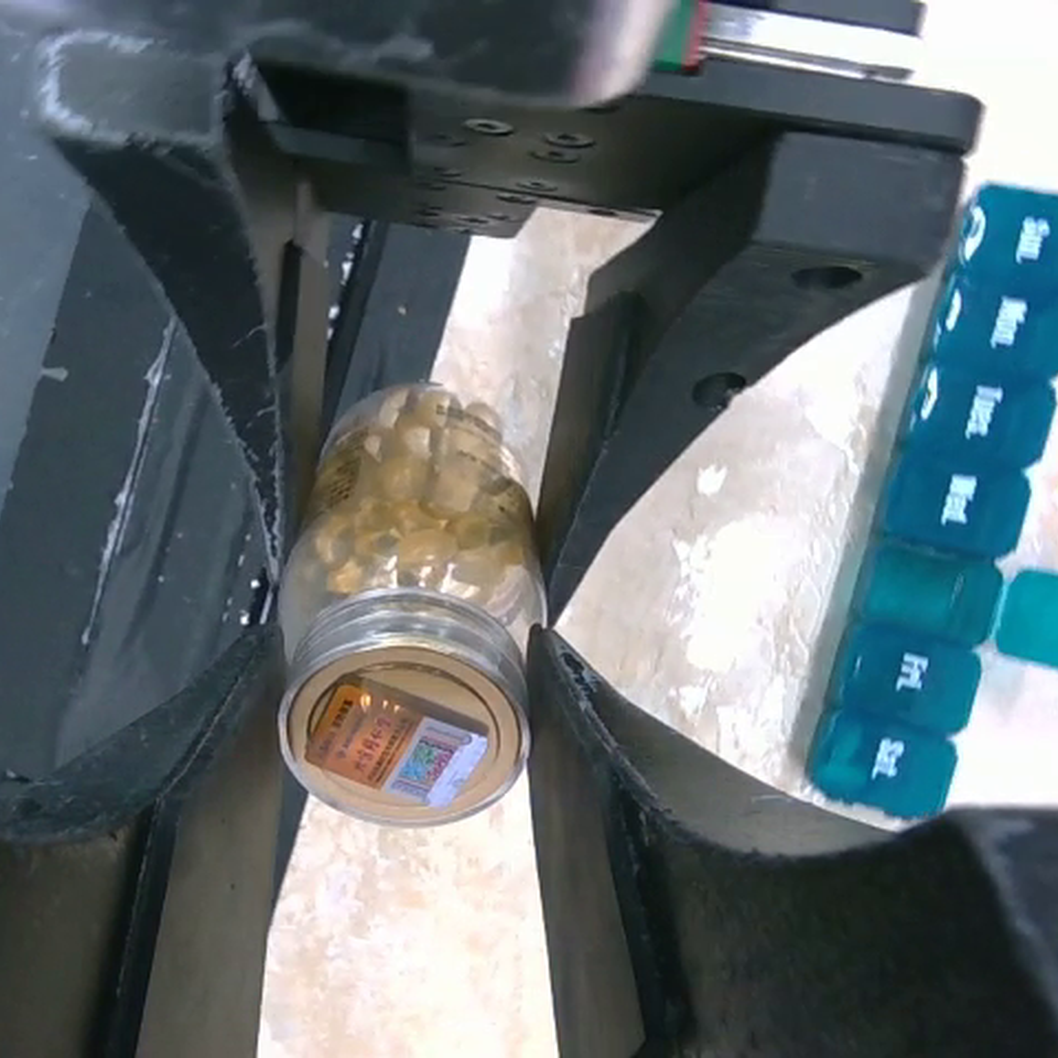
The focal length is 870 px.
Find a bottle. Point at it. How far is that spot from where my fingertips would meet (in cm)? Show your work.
Where the fingertips would meet: pixel (408, 647), depth ≈ 14.9 cm
Bottle: pixel (411, 583), depth ≈ 14.1 cm
Forward = object depth - fingertip depth = 14.1 - 14.9 = -0.8 cm
Right of the fingertips ≈ 0.1 cm
Down from the fingertips ≈ -1.1 cm
Total distance = sqrt(forward^2 + right^2 + down^2) = sqrt((-0.8)^2 + 0.1^2 + (-1.1)^2) = 1.4 cm
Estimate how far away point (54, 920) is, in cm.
5.1
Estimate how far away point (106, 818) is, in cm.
6.8
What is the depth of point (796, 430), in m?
0.300
